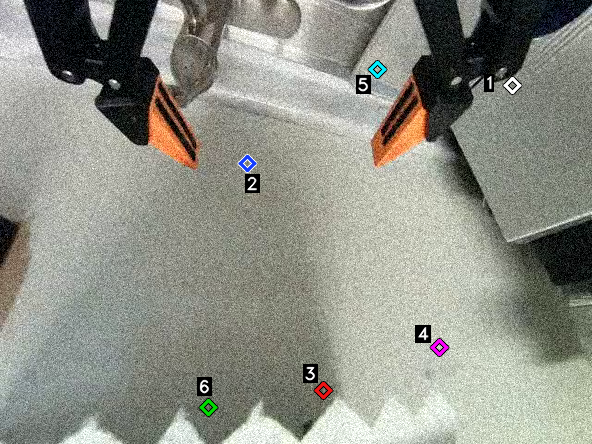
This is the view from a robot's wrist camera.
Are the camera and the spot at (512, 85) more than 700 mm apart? no
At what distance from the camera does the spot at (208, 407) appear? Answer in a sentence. The depth is 200 mm.
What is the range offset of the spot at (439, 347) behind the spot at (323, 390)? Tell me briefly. Roughly 65 mm.
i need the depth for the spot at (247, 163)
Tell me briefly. Around 335 mm.
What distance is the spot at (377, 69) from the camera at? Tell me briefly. Depth: 413 mm.
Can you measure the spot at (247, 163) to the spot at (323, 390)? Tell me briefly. Straight line: 303 mm.
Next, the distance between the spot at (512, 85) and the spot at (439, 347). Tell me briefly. Approximately 436 mm.
